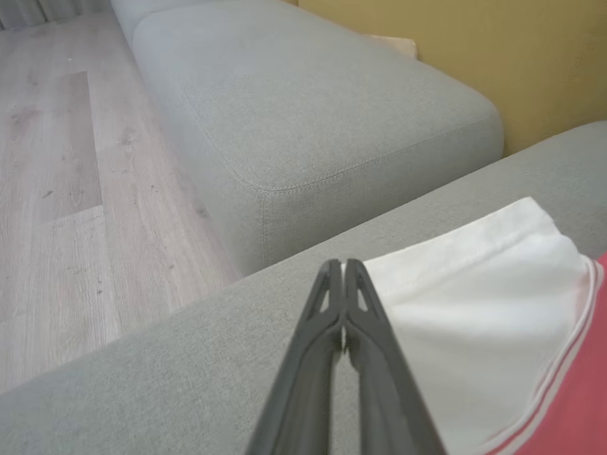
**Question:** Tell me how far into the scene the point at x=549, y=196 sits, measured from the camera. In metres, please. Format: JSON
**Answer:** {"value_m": 0.348}

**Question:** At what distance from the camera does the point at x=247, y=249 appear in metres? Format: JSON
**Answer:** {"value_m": 0.521}

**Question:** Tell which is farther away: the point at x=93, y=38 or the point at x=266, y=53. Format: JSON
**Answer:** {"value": "point at x=93, y=38"}

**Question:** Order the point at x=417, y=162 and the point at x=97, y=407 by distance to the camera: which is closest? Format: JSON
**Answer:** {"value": "point at x=97, y=407"}

